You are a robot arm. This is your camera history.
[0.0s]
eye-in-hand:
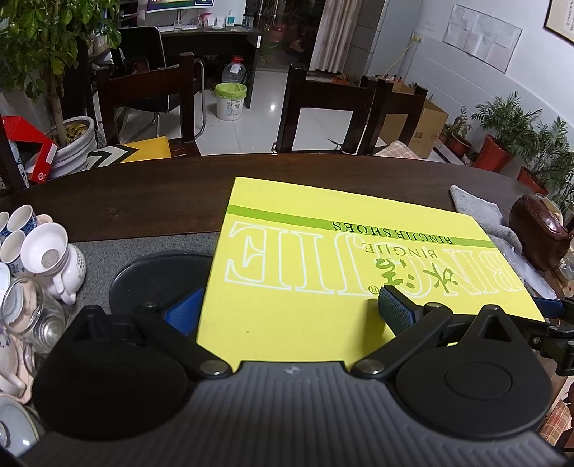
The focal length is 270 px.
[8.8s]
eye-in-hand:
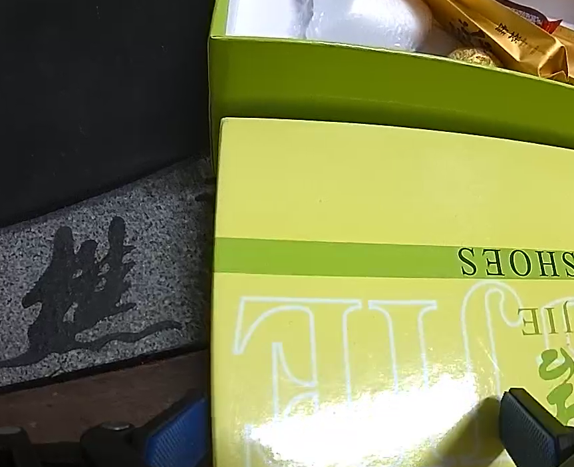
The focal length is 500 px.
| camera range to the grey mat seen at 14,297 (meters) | 0.207 |
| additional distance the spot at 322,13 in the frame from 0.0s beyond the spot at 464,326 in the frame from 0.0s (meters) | 2.622 |
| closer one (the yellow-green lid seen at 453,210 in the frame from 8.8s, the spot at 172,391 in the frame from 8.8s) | yellow-green lid seen at 453,210 in the frame from 8.8s |
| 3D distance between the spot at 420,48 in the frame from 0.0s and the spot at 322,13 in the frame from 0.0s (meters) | 1.360 |
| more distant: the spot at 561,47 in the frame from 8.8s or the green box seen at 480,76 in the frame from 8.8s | spot at 561,47 in the frame from 8.8s |
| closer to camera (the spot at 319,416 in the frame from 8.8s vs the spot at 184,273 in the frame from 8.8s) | spot at 319,416 in the frame from 8.8s |
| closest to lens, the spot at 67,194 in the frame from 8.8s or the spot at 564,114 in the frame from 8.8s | spot at 564,114 in the frame from 8.8s |
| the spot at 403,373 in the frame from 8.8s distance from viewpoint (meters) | 0.141 |
